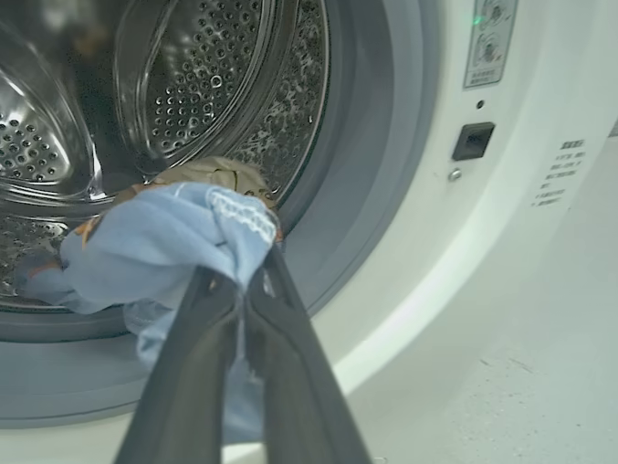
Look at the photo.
What's the camera depth reading for the point at (x=425, y=269) in centimeters? about 31.7 cm
Has the point at (x=397, y=233) got more than 40 cm of space between it and the camera? True or false? false
From the point at (x=549, y=388), how far is the point at (x=464, y=252) in centimeters? about 56.8 cm
checking depth order, the point at (x=506, y=368) or the point at (x=31, y=450) nearer the camera? the point at (x=31, y=450)
Camera-wise, the point at (x=549, y=388) or the point at (x=464, y=252), which is closer? the point at (x=464, y=252)
